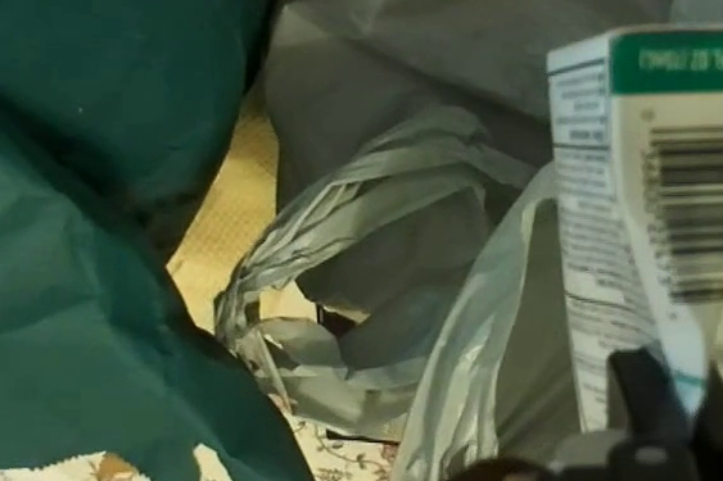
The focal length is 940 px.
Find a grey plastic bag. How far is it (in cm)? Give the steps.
Position in the image: (432, 168)
Edge pixels: (287, 405), (440, 107)
Size in the image = sqrt((440 - 287)**2 + (405 - 107)**2) = 335 px
Actual size ~ 13.0 cm
Depth = focal length * actual size / size in the image = 940 * 13.0 / 335 = 36.5 cm
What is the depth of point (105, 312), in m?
0.288
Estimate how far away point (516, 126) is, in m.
0.404
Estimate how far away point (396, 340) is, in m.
0.363
